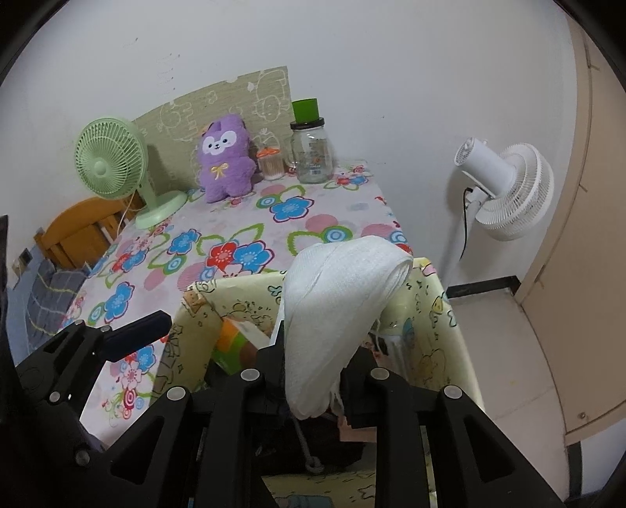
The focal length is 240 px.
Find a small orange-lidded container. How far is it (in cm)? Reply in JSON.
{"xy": [271, 162], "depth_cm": 53.1}
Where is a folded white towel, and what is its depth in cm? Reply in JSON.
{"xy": [337, 313], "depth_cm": 7.9}
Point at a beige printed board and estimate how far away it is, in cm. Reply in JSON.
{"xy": [219, 102], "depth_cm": 47.9}
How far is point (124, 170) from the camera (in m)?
0.378
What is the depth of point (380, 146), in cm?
57.3
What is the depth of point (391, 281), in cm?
7.4
